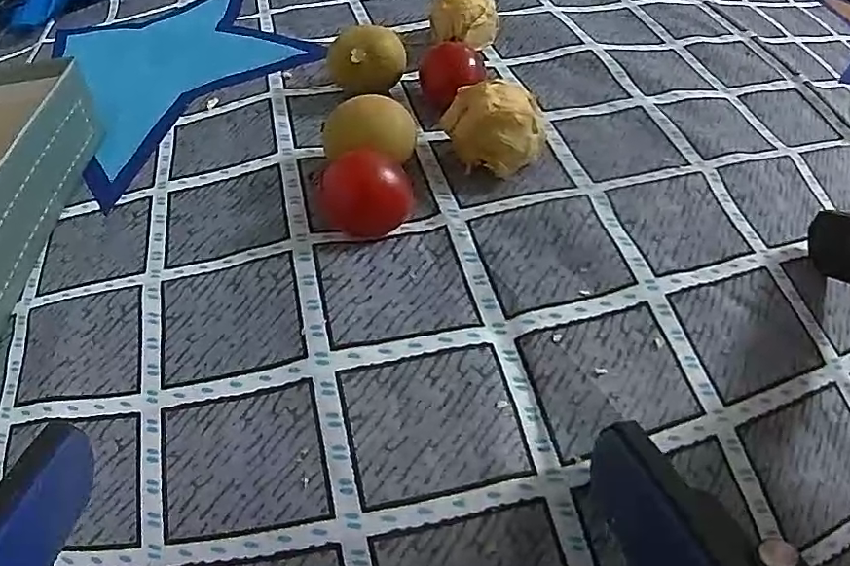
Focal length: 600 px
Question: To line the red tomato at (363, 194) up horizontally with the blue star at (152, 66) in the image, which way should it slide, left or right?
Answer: left

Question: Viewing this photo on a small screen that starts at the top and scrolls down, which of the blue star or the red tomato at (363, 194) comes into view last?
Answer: the red tomato

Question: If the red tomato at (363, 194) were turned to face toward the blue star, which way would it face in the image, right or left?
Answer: left

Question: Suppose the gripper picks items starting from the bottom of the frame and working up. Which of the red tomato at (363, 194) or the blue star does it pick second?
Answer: the blue star

